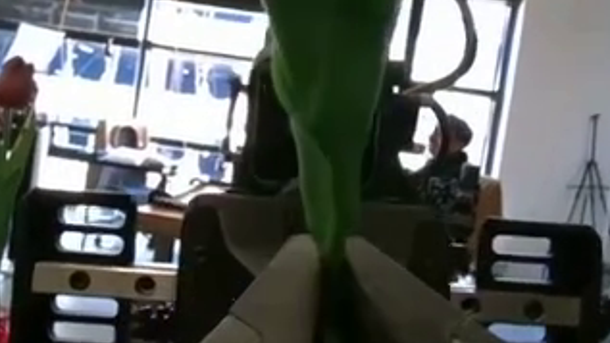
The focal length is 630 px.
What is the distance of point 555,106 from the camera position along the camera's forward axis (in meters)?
4.619

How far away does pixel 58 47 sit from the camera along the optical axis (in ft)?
14.908

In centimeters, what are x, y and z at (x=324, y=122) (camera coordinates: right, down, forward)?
(0.3, -0.7, 9.1)

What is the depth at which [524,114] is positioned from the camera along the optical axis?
15.291ft

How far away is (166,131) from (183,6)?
93.3cm

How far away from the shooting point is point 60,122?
4.456m

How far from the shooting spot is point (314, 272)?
0.089 m

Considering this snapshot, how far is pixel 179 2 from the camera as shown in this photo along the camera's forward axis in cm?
455.3

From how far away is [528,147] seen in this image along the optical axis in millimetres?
4656

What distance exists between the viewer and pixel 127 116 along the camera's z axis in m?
4.533

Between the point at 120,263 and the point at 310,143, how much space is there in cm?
13.1

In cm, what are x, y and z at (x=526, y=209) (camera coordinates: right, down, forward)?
(160.7, 27.1, 463.9)

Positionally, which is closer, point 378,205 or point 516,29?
point 378,205

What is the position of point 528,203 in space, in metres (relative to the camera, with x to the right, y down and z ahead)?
(1.623, 0.229, 4.642)

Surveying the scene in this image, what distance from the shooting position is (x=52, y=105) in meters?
4.533

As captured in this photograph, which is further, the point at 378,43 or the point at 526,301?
the point at 526,301

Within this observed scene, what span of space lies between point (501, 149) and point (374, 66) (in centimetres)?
482.0

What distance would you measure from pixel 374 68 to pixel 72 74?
4840mm

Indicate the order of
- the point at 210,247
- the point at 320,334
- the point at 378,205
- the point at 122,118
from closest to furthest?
the point at 320,334
the point at 210,247
the point at 378,205
the point at 122,118

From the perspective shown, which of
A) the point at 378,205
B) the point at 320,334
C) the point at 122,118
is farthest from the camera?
the point at 122,118

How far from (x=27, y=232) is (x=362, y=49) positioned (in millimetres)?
154

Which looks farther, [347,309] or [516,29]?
[516,29]
